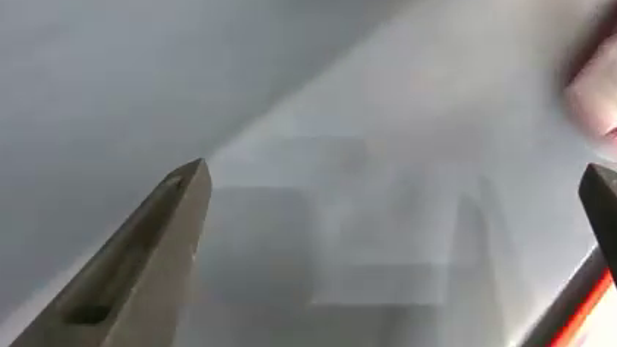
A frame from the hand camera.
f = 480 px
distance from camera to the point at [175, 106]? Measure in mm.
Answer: 227 mm
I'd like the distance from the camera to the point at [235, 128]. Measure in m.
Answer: 0.219 m
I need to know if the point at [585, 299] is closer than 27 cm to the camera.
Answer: yes
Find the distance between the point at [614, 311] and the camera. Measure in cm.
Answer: 17.4 cm
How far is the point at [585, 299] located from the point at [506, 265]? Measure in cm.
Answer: 3.3 cm
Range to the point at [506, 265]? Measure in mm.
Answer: 179 mm
